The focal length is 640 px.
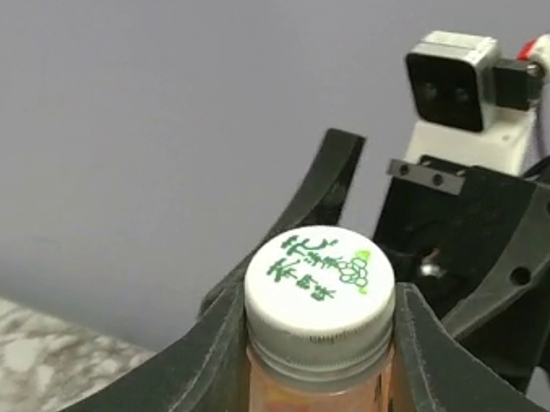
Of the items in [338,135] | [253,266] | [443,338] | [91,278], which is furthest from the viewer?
[91,278]

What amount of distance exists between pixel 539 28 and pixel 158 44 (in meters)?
0.392

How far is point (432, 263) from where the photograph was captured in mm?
290

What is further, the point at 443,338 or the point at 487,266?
the point at 487,266

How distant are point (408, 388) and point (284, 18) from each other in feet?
1.968

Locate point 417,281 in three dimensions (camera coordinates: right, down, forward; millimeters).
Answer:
(67, 36, 294)

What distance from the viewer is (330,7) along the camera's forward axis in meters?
0.633

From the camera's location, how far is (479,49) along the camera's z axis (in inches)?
11.23

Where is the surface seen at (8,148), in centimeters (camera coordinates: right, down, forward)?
(-31.3, -6.8, 79.8)

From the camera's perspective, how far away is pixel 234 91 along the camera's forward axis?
0.699m

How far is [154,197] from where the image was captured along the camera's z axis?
78.4 centimetres

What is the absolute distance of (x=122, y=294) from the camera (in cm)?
85.6

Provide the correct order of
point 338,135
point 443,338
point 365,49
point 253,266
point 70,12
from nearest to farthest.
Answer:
point 443,338, point 253,266, point 338,135, point 365,49, point 70,12

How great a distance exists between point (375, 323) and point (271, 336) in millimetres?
20

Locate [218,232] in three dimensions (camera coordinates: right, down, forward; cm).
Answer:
(-6.7, 3.3, 78.5)

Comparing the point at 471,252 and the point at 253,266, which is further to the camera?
the point at 471,252

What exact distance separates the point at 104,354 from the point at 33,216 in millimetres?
194

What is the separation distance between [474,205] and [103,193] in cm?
59.5

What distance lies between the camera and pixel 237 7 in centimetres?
65.6

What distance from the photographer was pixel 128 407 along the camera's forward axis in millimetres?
81

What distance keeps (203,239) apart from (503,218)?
1.830 feet

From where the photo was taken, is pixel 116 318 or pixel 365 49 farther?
pixel 116 318

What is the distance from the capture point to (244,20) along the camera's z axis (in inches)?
26.02
